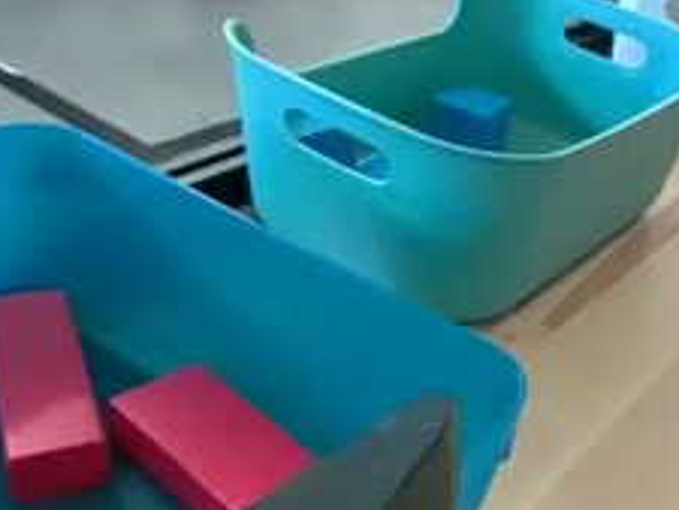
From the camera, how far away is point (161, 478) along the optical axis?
284 millimetres

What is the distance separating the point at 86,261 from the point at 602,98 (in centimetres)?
26.6

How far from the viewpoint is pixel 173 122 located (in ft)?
7.89

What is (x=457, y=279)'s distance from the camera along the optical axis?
34.3 cm

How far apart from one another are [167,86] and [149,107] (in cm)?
13.4

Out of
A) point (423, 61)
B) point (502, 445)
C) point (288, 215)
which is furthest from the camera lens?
point (423, 61)

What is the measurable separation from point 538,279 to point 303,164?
96 mm

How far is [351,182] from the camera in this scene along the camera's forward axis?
0.34m

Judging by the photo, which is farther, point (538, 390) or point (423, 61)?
point (423, 61)

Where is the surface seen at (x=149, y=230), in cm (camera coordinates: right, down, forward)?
(-5.3, -0.7, 30.9)

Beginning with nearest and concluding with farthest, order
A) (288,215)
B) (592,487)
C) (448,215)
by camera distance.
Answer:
(592,487) < (448,215) < (288,215)

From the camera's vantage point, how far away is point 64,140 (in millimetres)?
317

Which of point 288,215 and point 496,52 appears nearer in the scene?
point 288,215

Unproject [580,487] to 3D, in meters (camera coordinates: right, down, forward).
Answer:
(0.074, 0.072, 0.294)

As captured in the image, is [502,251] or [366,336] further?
[502,251]

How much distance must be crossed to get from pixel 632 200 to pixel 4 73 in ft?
7.67

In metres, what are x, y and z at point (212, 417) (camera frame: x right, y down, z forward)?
(-0.034, 0.046, 0.289)

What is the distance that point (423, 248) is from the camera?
33.8 centimetres

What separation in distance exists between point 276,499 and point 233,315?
0.22 m

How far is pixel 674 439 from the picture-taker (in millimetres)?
315

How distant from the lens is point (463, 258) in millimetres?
335

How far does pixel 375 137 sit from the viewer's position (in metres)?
0.32

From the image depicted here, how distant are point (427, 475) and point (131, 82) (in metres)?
2.58
